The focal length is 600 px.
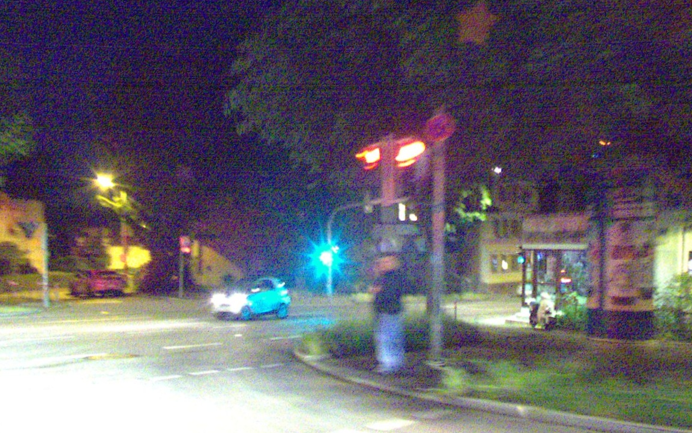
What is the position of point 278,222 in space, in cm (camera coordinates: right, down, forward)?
(-553, 44, 4858)

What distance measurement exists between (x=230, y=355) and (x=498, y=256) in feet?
150

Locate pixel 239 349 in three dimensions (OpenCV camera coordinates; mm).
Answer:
(-2153, 2591, 11822)

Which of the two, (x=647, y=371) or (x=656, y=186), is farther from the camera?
(x=656, y=186)

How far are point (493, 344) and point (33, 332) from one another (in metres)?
10.8

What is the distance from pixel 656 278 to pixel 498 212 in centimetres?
4087

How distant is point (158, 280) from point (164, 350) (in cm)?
2832

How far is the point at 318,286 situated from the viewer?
39.3 metres

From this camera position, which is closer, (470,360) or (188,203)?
(470,360)

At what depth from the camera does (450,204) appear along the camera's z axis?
17601 mm

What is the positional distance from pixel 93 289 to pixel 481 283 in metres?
31.4

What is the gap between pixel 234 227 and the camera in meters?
47.9

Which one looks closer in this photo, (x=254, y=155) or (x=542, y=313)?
(x=542, y=313)

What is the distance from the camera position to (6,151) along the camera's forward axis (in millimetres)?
21023

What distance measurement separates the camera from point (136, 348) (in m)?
11.5

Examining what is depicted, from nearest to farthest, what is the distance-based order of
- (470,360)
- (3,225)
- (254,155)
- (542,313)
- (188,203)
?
(470,360), (542,313), (254,155), (188,203), (3,225)

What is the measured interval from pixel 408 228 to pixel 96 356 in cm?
3356

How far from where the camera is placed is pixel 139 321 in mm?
17447

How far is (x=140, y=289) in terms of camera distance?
34558 mm

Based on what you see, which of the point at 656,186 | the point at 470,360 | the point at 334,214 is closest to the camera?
the point at 470,360

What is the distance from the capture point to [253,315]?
21.1 metres

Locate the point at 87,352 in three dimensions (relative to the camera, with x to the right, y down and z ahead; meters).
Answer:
(-4.86, 2.46, 10.79)

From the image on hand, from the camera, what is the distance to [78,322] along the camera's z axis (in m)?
16.6
